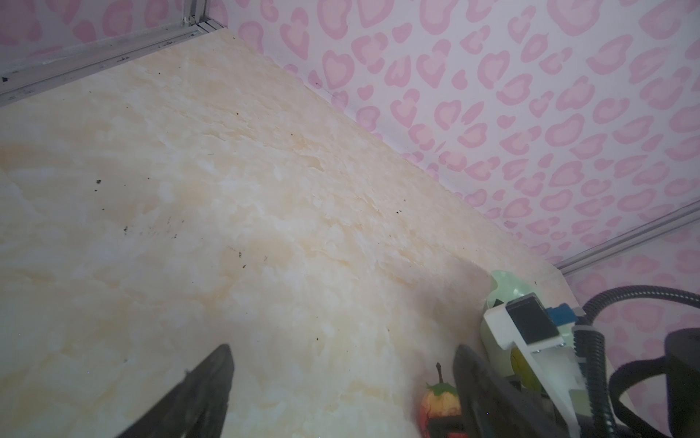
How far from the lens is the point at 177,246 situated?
227 mm

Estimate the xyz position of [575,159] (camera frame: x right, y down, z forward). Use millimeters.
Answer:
(567, -133, 596)

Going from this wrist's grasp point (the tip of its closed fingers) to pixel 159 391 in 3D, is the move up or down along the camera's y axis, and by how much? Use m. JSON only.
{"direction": "down", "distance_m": 0.062}

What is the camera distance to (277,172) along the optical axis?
1.148 ft

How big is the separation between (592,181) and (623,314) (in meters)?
0.352

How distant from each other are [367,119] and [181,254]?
0.509m

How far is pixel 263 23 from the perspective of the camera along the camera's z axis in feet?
1.685

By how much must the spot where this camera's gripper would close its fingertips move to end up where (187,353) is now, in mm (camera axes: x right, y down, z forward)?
(-119, 47, 95)

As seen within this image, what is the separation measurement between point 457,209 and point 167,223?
0.590m

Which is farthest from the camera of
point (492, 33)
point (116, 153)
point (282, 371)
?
point (492, 33)

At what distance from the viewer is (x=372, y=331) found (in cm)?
28.8

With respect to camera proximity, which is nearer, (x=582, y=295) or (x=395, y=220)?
(x=395, y=220)

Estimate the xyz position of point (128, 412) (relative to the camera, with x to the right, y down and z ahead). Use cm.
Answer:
(-13.8, 11.7, 15.8)

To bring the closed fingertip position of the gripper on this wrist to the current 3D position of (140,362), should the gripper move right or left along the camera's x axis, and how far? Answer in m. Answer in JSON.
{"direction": "left", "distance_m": 0.142}

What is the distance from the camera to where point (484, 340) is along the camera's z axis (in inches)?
14.38

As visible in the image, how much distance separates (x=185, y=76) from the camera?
355mm

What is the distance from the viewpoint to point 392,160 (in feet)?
1.865

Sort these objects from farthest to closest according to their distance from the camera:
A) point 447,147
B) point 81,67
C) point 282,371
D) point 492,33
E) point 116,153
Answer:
point 447,147 → point 492,33 → point 81,67 → point 116,153 → point 282,371

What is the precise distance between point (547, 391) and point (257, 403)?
23.2cm

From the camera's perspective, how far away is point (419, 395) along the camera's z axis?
27.5 cm

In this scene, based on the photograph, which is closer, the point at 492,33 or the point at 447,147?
the point at 492,33

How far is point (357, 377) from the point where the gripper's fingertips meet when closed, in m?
0.185

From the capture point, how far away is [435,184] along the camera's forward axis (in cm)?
63.0

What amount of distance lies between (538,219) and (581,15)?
0.467 metres

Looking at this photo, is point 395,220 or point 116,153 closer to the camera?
point 116,153

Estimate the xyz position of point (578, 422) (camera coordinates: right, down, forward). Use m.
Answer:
(0.178, 0.143, 0.184)

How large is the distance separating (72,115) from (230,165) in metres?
0.146
